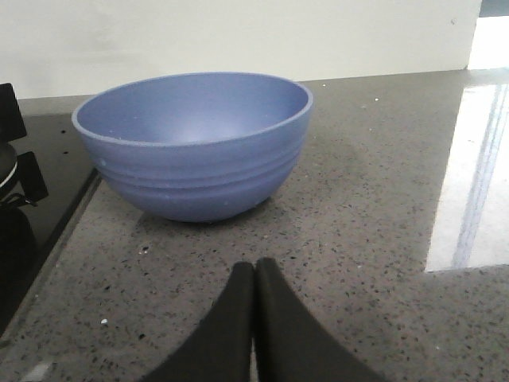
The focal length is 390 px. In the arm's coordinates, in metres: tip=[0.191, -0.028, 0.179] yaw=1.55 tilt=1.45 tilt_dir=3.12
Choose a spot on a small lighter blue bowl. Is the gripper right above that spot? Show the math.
Small lighter blue bowl: at (192, 142)
Spot straight below the gripper: below the image
Offset right in the image ≈ -0.030 m
Offset up in the image ≈ 0.090 m
Image right, in the arm's axes = (cos(yaw), sin(yaw)) = (cos(1.55), sin(1.55)) = (0.021, 1.000)
Image up, in the arm's axes = (-sin(yaw), cos(yaw)) = (-1.000, 0.021)
Move = offset right × image right + offset up × image up = -0.030 × (0.021, 1.000) + 0.090 × (-1.000, 0.021) = (-0.091, -0.028) m
Goal = tip + move = (0.191, -0.028) + (-0.091, -0.028) = (0.100, -0.056) m
Length of the move = √((-0.091)² + (-0.028)²) = 0.095 m
Lined up (within 0.02 m)? 0.095 ≥ 0.02, so no
